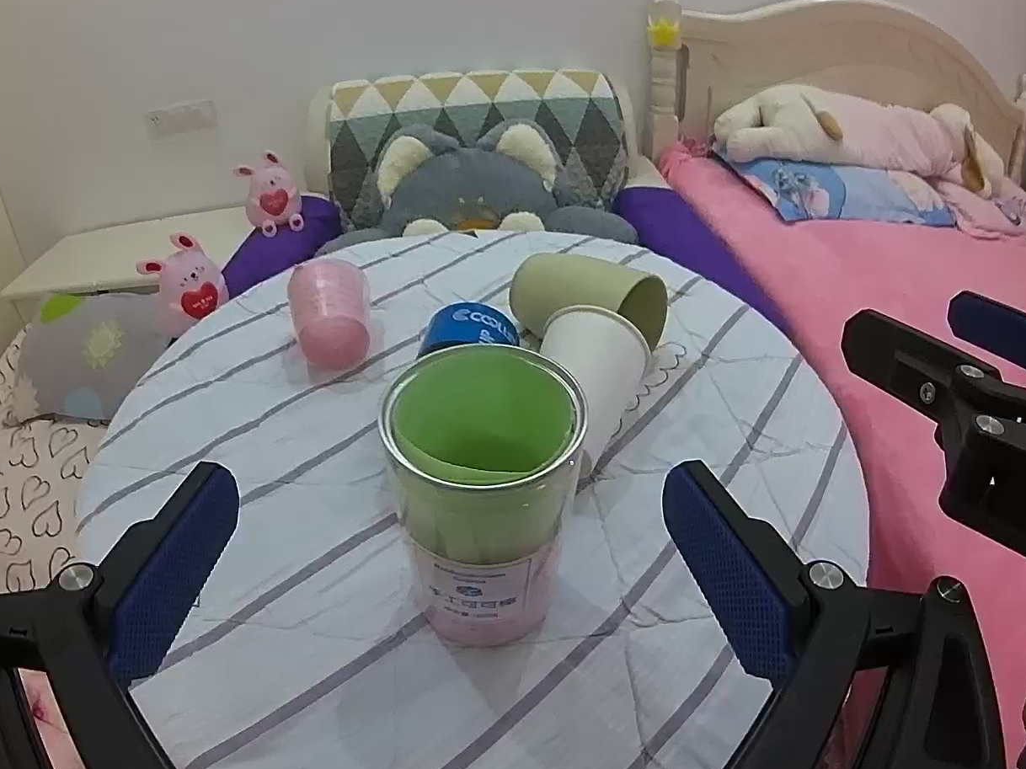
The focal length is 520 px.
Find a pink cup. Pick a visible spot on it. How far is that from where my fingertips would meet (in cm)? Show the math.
Where the fingertips would meet: pixel (445, 452), depth ≈ 13.1 cm
Pink cup: pixel (329, 292), depth ≈ 38.1 cm
Forward = object depth − fingertip depth = 38.1 − 13.1 = 25.0 cm
Right of the fingertips ≈ -8.7 cm
Down from the fingertips ≈ -5.3 cm
Total distance = √(forward² + right² + down²) = √(25.0² + (-8.7)² + (-5.3)²) = 27.0 cm
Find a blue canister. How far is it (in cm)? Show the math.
Pixel: (465, 323)
Opposite edges: (426, 330), (512, 321)
Size in pixels = √((512 − 426)² + (330 − 321)²) = 86 px
Actual size ≈ 5.6 cm
Depth = focal length × actual size / size in pixels = 520 × 5.6 / 86 = 33.9 cm
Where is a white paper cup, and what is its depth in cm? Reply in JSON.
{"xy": [606, 353], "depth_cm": 29.0}
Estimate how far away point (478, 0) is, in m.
1.068
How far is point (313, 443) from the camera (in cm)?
32.6
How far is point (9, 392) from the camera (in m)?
1.001
